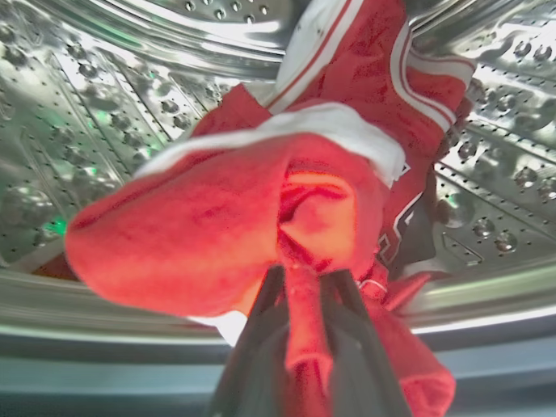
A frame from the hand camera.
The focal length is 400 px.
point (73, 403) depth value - 14.8 cm.
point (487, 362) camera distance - 15.3 cm.
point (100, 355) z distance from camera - 16.3 cm.
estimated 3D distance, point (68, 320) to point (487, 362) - 16.9 cm.
